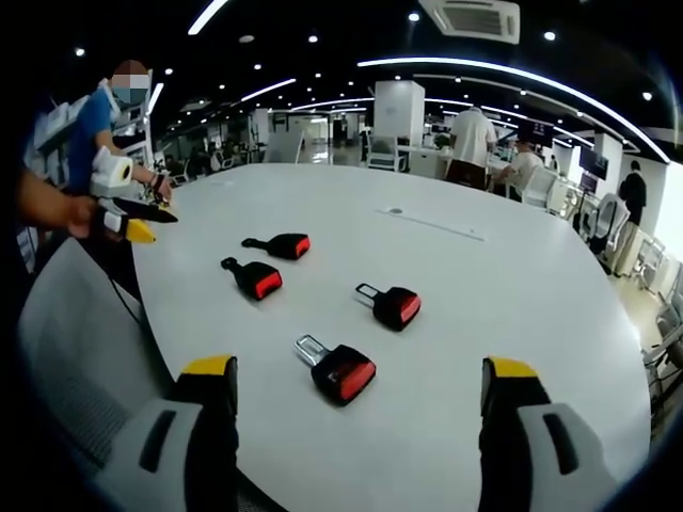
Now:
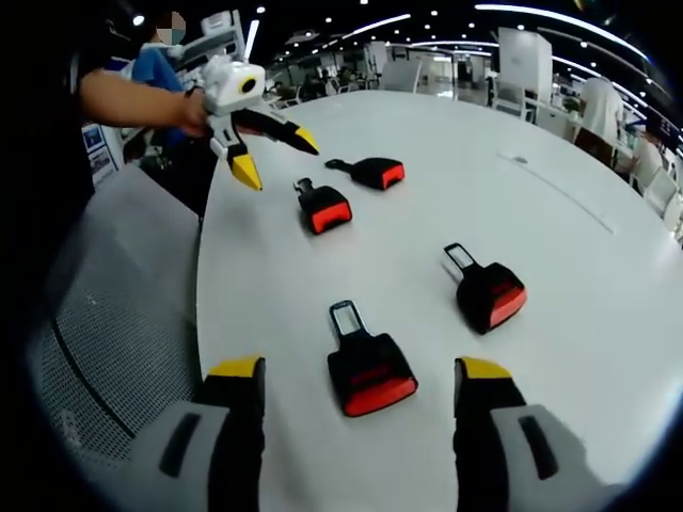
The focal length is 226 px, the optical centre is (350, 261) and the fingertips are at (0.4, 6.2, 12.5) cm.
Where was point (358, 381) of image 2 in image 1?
[336, 377]
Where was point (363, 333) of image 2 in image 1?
[325, 350]
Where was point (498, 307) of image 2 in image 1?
[404, 310]
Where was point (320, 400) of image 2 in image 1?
[315, 403]
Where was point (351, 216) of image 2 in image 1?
[281, 281]
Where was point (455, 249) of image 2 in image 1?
[363, 287]
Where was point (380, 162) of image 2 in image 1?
[290, 237]
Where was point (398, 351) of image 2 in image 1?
[354, 350]
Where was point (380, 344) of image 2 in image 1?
[340, 350]
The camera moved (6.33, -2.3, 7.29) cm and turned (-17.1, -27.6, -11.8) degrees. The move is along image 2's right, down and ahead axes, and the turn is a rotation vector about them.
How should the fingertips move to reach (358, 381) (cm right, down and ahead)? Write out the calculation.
Same point in image 1: (336, 377)
Lens distortion: too large to triangulate
Depth by eye ≈ 12.0 cm
Right of the camera ≈ 0.5 cm
Down from the camera ≈ 7.1 cm
Offset = (right, down, depth) − fingertips = (0.5, 7.1, 12.0) − (0.4, 6.2, 12.5) = (0.1, 0.9, -0.5) cm
Between the fingers? yes
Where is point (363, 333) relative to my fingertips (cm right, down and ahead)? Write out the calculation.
Same point in image 1: (325, 350)
Lens distortion: too large to triangulate
Depth by eye ≈ 15.9 cm
Right of the camera ≈ 1.0 cm
Down from the camera ≈ 5.3 cm
Offset = (right, down, depth) − fingertips = (1.0, 5.3, 15.9) − (0.4, 6.2, 12.5) = (0.6, -0.9, 3.4) cm
Between the fingers? no
